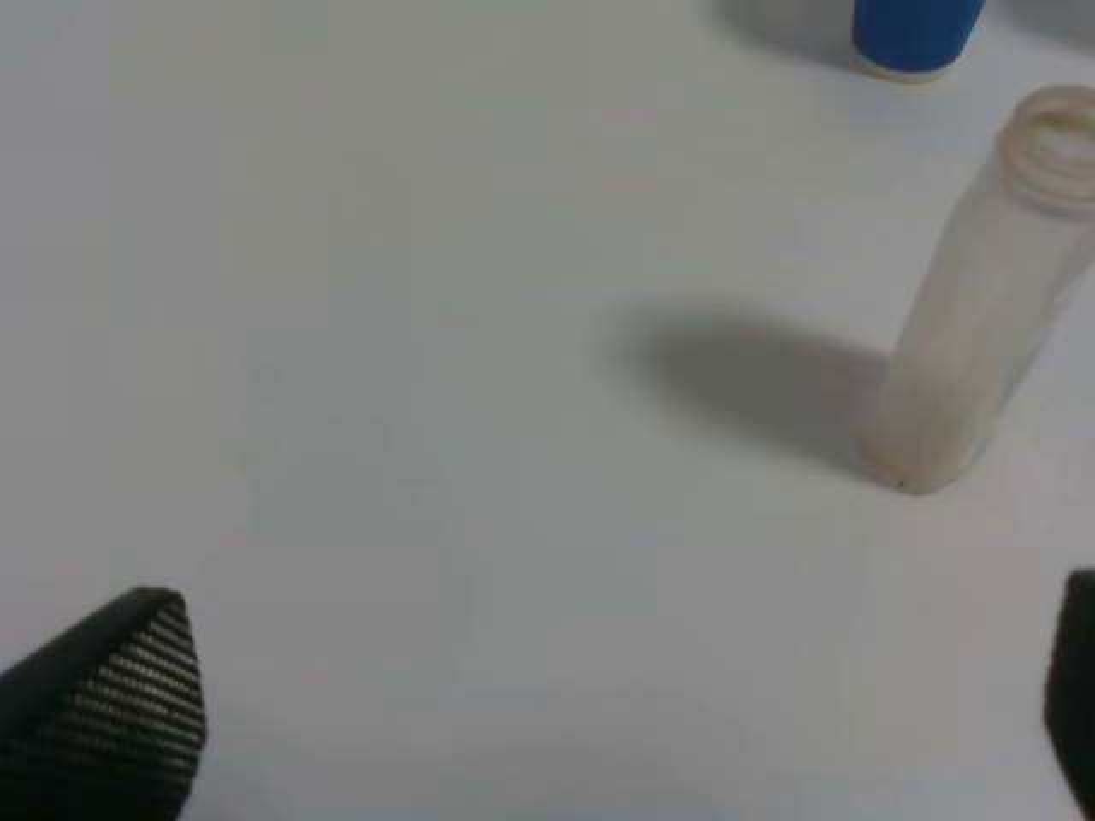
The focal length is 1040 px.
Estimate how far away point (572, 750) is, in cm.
32.2
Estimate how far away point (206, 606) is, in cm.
35.7
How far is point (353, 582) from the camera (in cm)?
36.2
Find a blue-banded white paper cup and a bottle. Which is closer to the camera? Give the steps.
Blue-banded white paper cup: pixel (911, 41), depth: about 50.3 cm
Bottle: pixel (1017, 247), depth: about 28.8 cm
Depths: 28.8 < 50.3
Closer to the camera: bottle
